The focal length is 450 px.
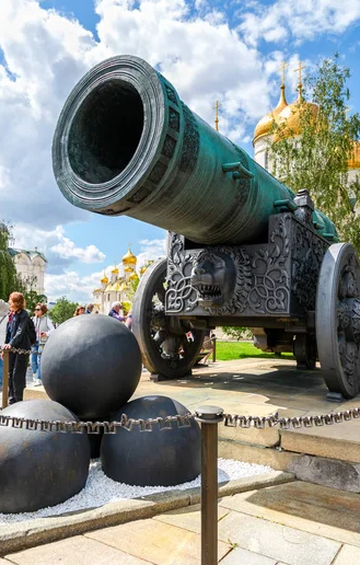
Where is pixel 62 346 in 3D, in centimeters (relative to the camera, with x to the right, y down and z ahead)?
(-77, 42, 300)

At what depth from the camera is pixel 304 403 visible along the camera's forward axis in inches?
153

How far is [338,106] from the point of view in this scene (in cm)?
1725

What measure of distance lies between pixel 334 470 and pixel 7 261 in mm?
18777

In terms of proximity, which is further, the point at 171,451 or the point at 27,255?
the point at 27,255

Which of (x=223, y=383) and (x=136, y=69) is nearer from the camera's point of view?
(x=136, y=69)

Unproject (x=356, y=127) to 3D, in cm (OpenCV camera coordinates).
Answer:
(663, -582, 1718)

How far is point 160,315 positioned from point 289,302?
164 cm

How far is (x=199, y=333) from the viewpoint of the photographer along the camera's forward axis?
5593mm

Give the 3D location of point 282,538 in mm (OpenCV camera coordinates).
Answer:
(492, 1221, 2163)

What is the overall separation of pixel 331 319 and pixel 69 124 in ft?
7.92

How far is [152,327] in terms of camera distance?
508 centimetres

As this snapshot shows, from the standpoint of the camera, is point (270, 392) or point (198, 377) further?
point (198, 377)

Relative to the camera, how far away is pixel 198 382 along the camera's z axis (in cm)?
505

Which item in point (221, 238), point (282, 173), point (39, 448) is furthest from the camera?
point (282, 173)

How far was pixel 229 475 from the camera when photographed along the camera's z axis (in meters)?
2.87

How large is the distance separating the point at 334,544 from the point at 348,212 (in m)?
17.0

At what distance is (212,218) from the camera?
3590 mm

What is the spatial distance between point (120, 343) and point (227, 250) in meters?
1.62

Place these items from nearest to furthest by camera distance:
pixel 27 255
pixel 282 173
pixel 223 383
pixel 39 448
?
1. pixel 39 448
2. pixel 223 383
3. pixel 282 173
4. pixel 27 255

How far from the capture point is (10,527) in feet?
6.78

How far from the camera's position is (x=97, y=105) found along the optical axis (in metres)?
2.83

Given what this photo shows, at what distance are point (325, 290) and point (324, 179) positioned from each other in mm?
14022
